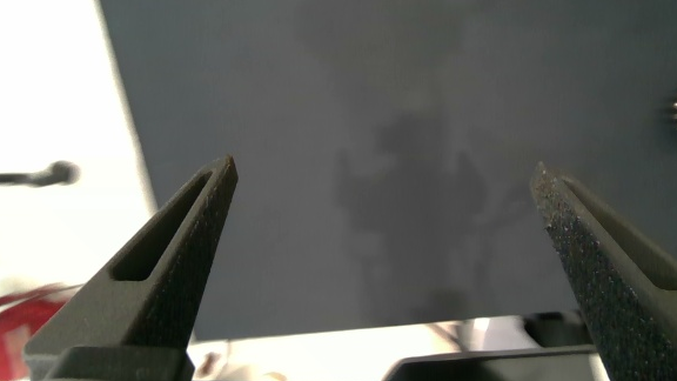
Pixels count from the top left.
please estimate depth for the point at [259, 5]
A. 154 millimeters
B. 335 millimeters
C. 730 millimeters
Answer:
B.
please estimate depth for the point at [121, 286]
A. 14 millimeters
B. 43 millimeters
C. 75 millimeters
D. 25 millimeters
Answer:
C.
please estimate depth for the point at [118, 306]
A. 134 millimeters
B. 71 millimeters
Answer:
B.
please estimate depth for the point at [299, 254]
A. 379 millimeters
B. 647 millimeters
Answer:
A.
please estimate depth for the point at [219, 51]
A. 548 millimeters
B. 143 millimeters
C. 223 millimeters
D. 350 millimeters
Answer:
D.
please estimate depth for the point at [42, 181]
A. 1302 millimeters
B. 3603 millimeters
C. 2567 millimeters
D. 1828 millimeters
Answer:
A.
